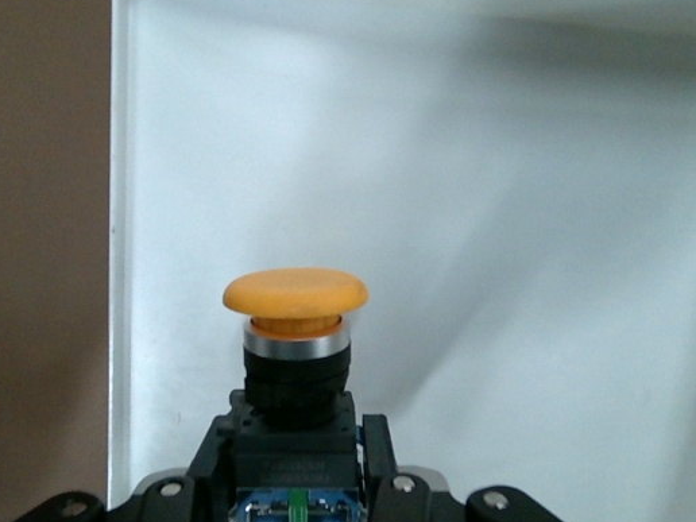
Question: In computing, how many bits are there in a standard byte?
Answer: Eight bits

Question: Which is farther from the spot the photo was taken from, the point at (261,424) or the point at (403,221)?
Answer: It's the point at (403,221).

Question: Distance of the yellow-capped black push-button @ (293,372) from camera < 30 centimetres? (yes/no)
Answer: yes

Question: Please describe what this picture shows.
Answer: The picture shows a push-button with a wide orange-yellow cap and a metallic collar above a black gripper, in front of a pale, shadowed surface with a brown area to the left.

Question: What is the direct line distance between the point at (383,101) and the yellow-capped black push-button @ (293,372) in centimetres?
Answer: Just about 10.4 centimetres.

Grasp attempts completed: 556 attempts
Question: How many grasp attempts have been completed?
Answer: A total of 556 grasp attempts have been completed.

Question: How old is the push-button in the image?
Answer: The age of the push-button cannot be determined from the photo.

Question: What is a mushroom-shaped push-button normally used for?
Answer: Starting or stopping a machine by hand

